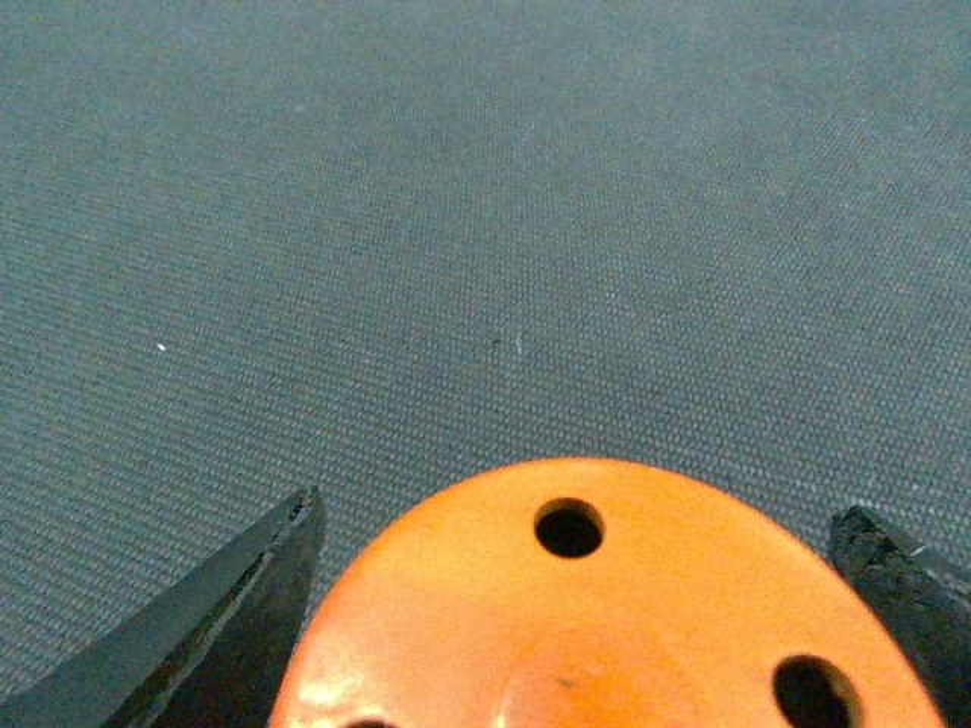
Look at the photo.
How far off is the orange cap from whoever took this picture?
Answer:
6.2 cm
